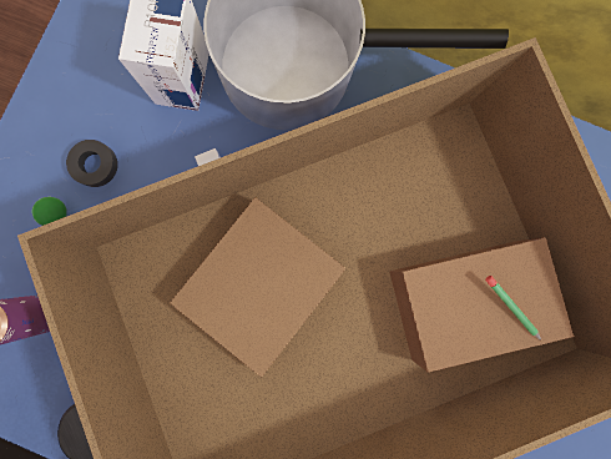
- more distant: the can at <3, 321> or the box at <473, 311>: The box
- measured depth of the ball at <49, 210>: 57.9 centimeters
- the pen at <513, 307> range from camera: 53.6 centimeters
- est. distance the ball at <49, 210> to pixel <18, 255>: 9.7 centimeters
